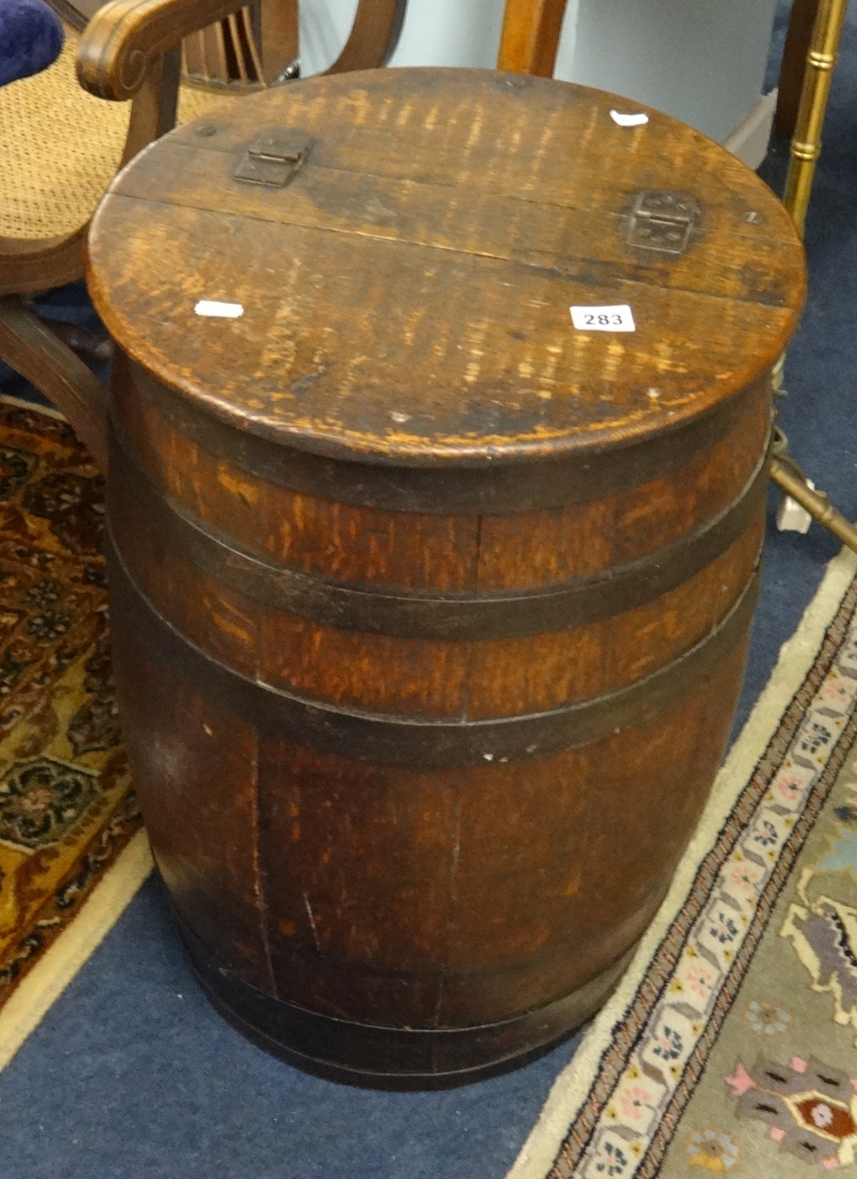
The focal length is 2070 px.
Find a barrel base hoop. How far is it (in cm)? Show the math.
Pixel: (392, 1042)
Edges: (214, 1007), (568, 1035)
Size in the image = √((568 − 214)² + (1035 − 1007)²) = 355 px
Actual size ≈ 26.7 cm
Depth = focal length × actual size ÷ size in the image = 2070 × 26.7 ÷ 355 = 155.7 cm
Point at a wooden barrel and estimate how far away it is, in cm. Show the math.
Pixel: (429, 544)
Edges: (394, 1081), (464, 77)
Size in the image = √((464 − 394)² + (1081 − 77)²) = 1006 px
Actual size ≈ 65.0 cm
Depth = focal length × actual size ÷ size in the image = 2070 × 65.0 ÷ 1006 = 133.7 cm
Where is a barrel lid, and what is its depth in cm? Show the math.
Pixel: (448, 268)
Edges: (89, 258), (802, 280)
Size in the image = √((802 − 89)² + (280 − 258)²) = 713 px
Actual size ≈ 46.2 cm
Depth = focal length × actual size ÷ size in the image = 2070 × 46.2 ÷ 713 = 134.1 cm
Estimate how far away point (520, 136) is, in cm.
146.8
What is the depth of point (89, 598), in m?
1.963
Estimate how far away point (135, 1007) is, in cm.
163.7
